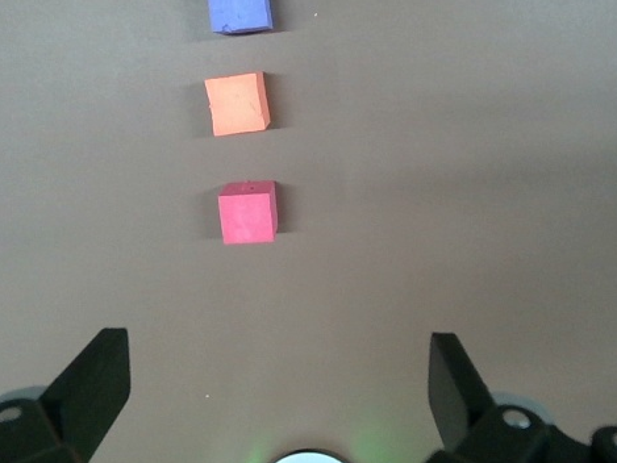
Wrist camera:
Prompt: is a 100 millimetres opening between the fingers wide enough for the pinkish-red cube seen at (247, 203)? (yes/no)
Response: yes

Prompt: To place the orange block seen at (238, 107) at the pinkish-red cube seen at (247, 203), would a person move it down or up in the picture?
Response: down

Prompt: For grasp planning: is the width of the orange block seen at (238, 107) more than 100 millimetres? (yes/no)
Response: no

